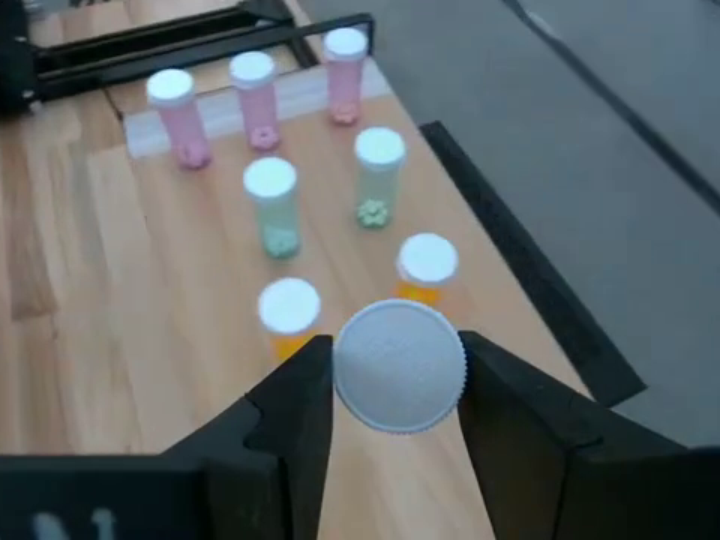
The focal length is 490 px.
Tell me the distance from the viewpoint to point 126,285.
About 44.4 cm.
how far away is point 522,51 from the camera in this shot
About 200.0 cm.
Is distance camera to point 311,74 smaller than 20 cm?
No.
